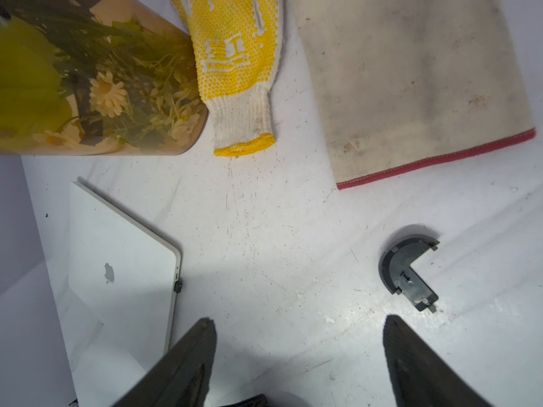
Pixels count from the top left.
### Is the laptop's pixel x-coordinate greater than half the image width?
No.

### Splitting the photo into two halves along a vertical line through the gripper, is the laptop found in the right or left part?
Left.

